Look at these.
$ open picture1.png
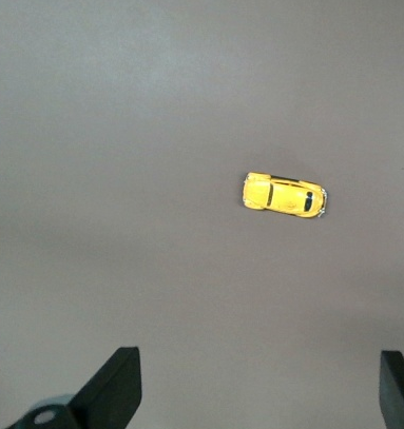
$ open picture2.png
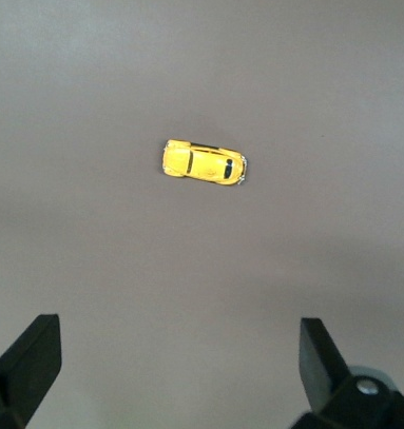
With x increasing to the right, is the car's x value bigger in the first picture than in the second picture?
yes
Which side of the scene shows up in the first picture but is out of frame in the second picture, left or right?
left
